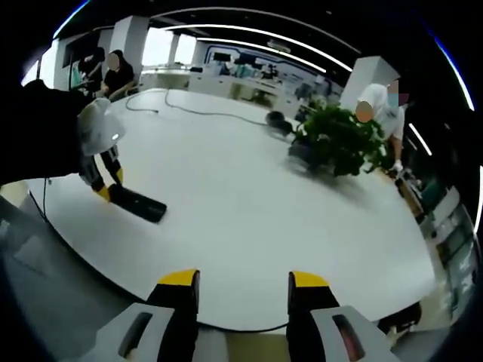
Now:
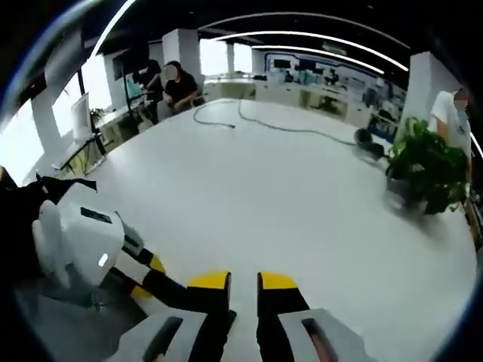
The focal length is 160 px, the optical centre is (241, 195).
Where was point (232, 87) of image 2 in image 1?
[167, 78]
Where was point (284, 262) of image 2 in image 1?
[184, 203]
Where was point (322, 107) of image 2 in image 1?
[254, 100]
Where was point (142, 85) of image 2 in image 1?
[84, 74]
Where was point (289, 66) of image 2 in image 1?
[229, 60]
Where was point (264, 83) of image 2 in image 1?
[198, 74]
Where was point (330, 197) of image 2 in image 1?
[229, 160]
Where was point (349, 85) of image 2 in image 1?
[285, 80]
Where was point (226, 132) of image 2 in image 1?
[150, 116]
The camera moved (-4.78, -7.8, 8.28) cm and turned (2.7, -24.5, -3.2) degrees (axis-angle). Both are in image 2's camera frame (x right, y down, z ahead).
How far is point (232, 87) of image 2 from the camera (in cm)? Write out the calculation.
In image 1: (167, 78)
Lens distortion: too large to triangulate
Depth by eye ~ 255.3 cm
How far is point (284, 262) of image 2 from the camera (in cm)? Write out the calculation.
In image 1: (184, 203)
Lens distortion: too large to triangulate
Depth by eye ~ 22.8 cm
